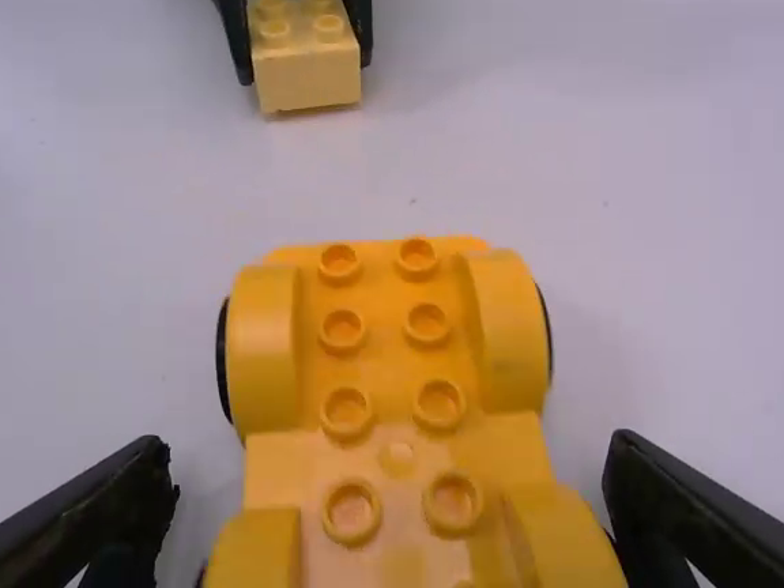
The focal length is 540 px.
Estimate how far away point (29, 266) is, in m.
0.141
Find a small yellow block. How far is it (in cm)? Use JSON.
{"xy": [305, 44], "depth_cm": 16.0}
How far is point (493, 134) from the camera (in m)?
0.172
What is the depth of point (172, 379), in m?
0.122
